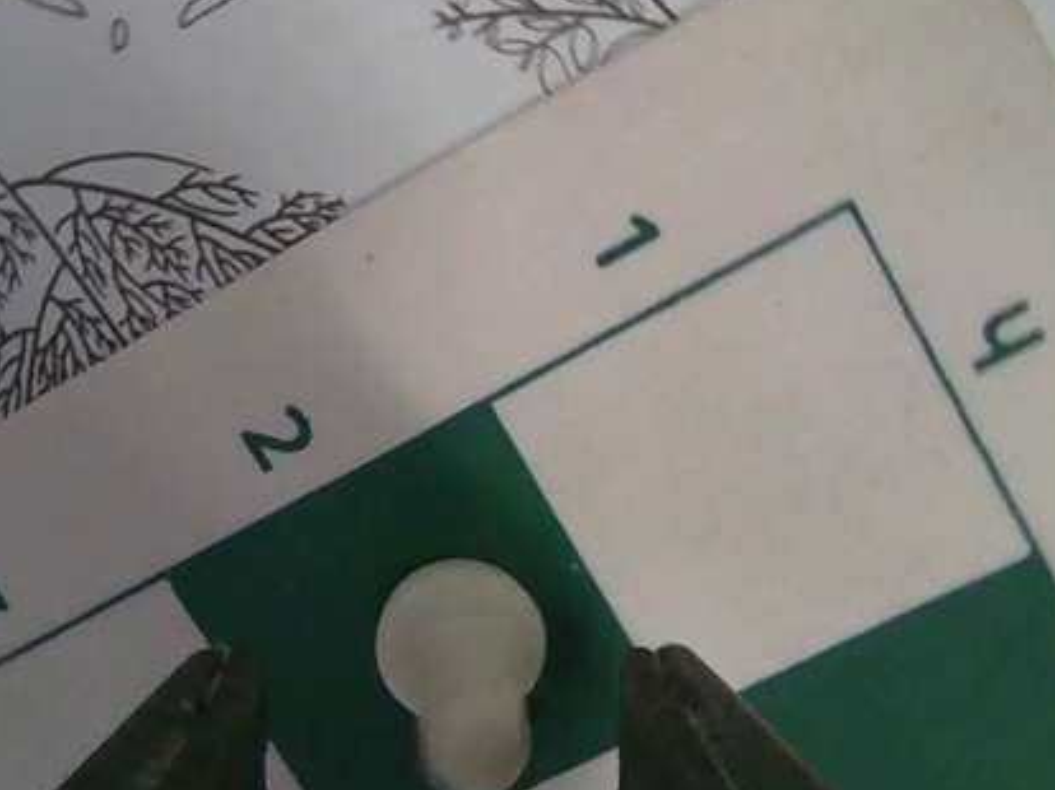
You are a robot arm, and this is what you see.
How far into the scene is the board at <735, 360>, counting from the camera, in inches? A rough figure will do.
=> The board at <735, 360> sits about 4 in away.
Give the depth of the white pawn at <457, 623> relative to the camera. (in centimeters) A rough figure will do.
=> Roughly 10 cm from the viewpoint.
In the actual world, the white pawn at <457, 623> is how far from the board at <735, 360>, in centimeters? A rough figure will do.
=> Close to 4 cm.
